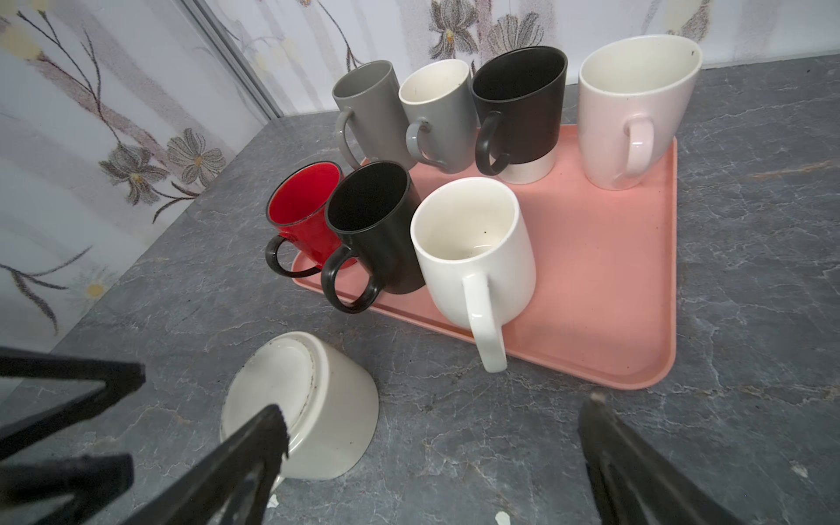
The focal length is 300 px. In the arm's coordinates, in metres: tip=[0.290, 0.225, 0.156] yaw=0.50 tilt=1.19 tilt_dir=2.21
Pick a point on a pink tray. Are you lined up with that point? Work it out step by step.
Pink tray: at (596, 325)
Going straight down, the gripper lands at: (500, 472)
Gap right in the image ≈ 0.088 m
Gap up in the image ≈ 0.085 m
Image right, in the arm's axes = (cos(yaw), sin(yaw)) = (cos(0.50), sin(0.50)) = (0.878, 0.479)
Image up, in the arm's axes = (-sin(yaw), cos(yaw)) = (-0.479, 0.878)
Move = gap right × image right + gap up × image up = 0.088 × (0.878, 0.479) + 0.085 × (-0.479, 0.878) = (0.037, 0.117) m
New position = tip + move = (0.290, 0.225) + (0.037, 0.117) = (0.327, 0.342) m
Distance to move = √(0.037² + 0.117²) = 0.123 m
Lined up (within 0.02 m)? 0.123 ≥ 0.02, so no
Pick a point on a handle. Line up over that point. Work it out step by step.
Handle: at (485, 329)
Going straight down, the gripper lands at: (500, 472)
Gap right in the image ≈ 0.012 m, ignoring height (the point only appears left of the landing spot because of the viewpoint)
Gap up in the image ≈ 0.062 m
Image right, in the arm's axes = (cos(yaw), sin(yaw)) = (cos(0.50), sin(0.50)) = (0.878, 0.479)
Image up, in the arm's axes = (-sin(yaw), cos(yaw)) = (-0.479, 0.878)
Move = gap right × image right + gap up × image up = 0.012 × (0.878, 0.479) + 0.062 × (-0.479, 0.878) = (-0.019, 0.060) m
New position = tip + move = (0.290, 0.225) + (-0.019, 0.060) = (0.271, 0.285) m
Distance to move = √((-0.019)² + 0.060²) = 0.063 m
Lined up already (within 0.02 m)? 0.063 ≥ 0.02, so no
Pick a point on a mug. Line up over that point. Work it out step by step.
Mug: at (637, 81)
Going straight down, the gripper lands at: (500, 472)
Gap right in the image ≈ 0.170 m
Gap up in the image ≈ 0.249 m
Image right, in the arm's axes = (cos(yaw), sin(yaw)) = (cos(0.50), sin(0.50)) = (0.878, 0.479)
Image up, in the arm's axes = (-sin(yaw), cos(yaw)) = (-0.479, 0.878)
Move = gap right × image right + gap up × image up = 0.170 × (0.878, 0.479) + 0.249 × (-0.479, 0.878) = (0.030, 0.300) m
New position = tip + move = (0.290, 0.225) + (0.030, 0.300) = (0.320, 0.525) m
Distance to move = √(0.030² + 0.300²) = 0.301 m
Lined up already (within 0.02 m)? 0.301 ≥ 0.02, so no
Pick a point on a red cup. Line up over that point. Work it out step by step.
Red cup: at (299, 199)
Going straight down, the gripper lands at: (500, 472)
Gap right in the image ≈ -0.182 m
Gap up in the image ≈ 0.244 m
Image right, in the arm's axes = (cos(yaw), sin(yaw)) = (cos(0.50), sin(0.50)) = (0.878, 0.479)
Image up, in the arm's axes = (-sin(yaw), cos(yaw)) = (-0.479, 0.878)
Move = gap right × image right + gap up × image up = -0.182 × (0.878, 0.479) + 0.244 × (-0.479, 0.878) = (-0.277, 0.127) m
New position = tip + move = (0.290, 0.225) + (-0.277, 0.127) = (0.013, 0.352) m
Distance to move = √((-0.277)² + 0.127²) = 0.305 m
Lined up already (within 0.02 m)? 0.305 ≥ 0.02, so no
